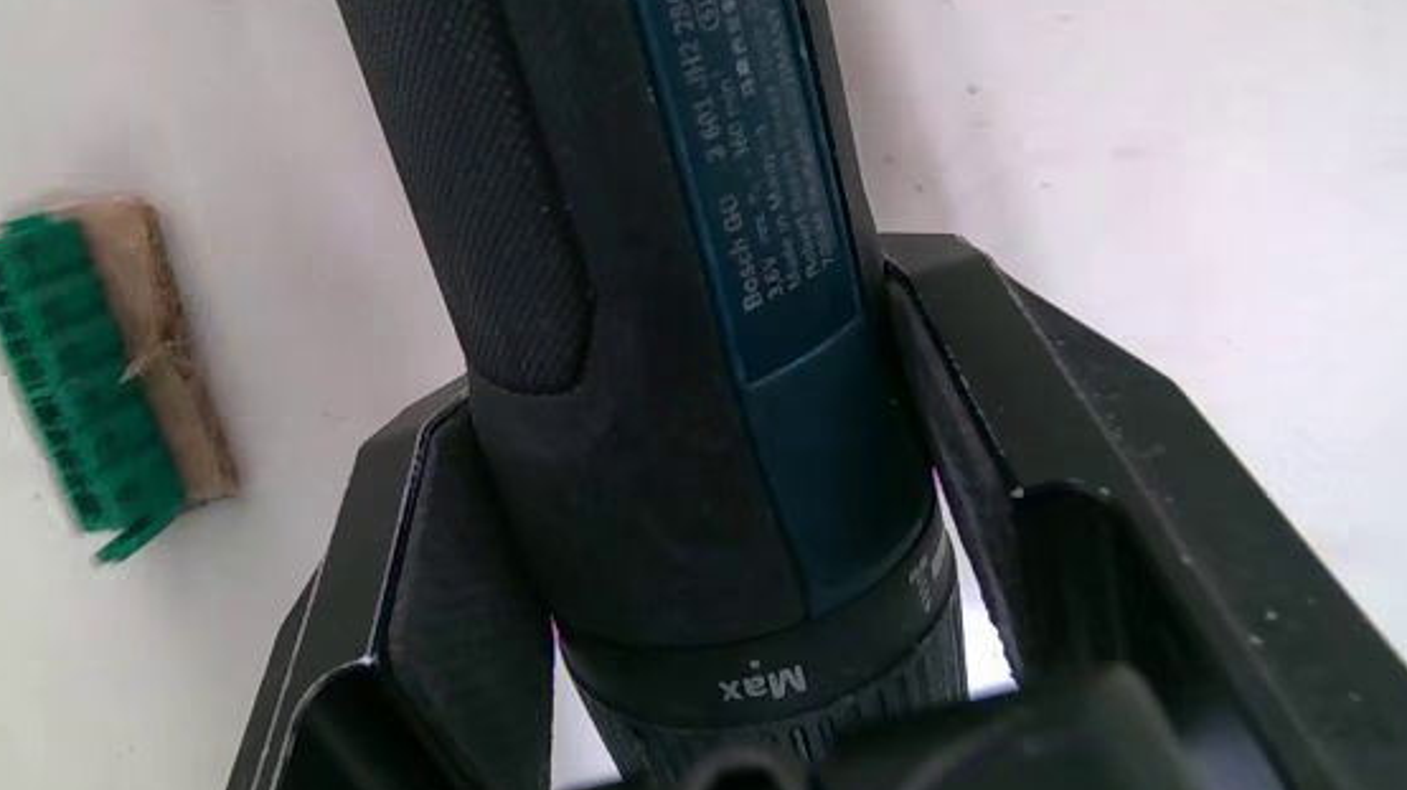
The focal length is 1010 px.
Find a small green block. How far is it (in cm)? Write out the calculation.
Position in the image: (39, 283)
Endpoints: (12, 221), (146, 542)
Size in the image = √((146 - 12)² + (542 - 221)²) = 348 px
True size ≈ 4.9 cm
Depth = focal length × true size / size in the image = 1010 × 4.9 / 348 = 14.2 cm
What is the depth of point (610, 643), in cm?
7.9
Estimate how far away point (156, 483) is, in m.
0.144
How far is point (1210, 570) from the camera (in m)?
0.055
